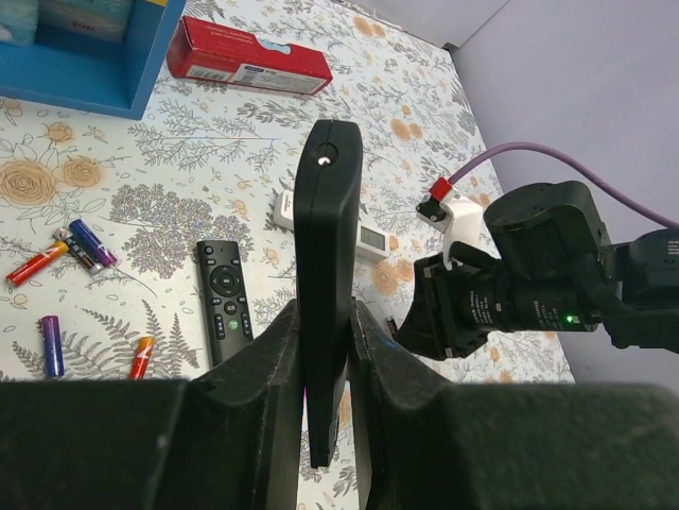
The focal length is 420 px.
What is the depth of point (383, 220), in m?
0.546
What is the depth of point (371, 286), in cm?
49.2
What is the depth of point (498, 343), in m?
0.598
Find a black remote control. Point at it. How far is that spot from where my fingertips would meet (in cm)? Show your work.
Where the fingertips would meet: at (327, 309), depth ≈ 14.9 cm
Black remote control: at (227, 313), depth ≈ 36.0 cm
Ahead = object depth − fingertip depth = 36.0 − 14.9 = 21.1 cm
Right of the fingertips ≈ -8.8 cm
Down from the fingertips ≈ 3.0 cm
Total distance = √(ahead² + right² + down²) = √(21.1² + (-8.8)² + 3.0²) = 23.1 cm
